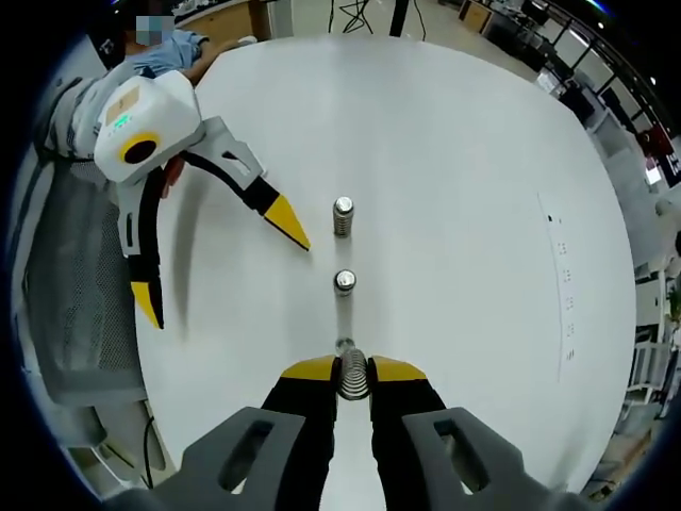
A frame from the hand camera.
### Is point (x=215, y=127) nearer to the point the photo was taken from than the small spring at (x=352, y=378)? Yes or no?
No

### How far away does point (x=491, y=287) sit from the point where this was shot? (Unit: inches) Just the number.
8.3

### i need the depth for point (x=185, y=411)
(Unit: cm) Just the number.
15.9

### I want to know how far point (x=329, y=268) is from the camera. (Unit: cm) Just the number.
20.4

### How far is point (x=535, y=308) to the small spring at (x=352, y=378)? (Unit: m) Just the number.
0.258

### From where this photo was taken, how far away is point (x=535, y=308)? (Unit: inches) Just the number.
8.2

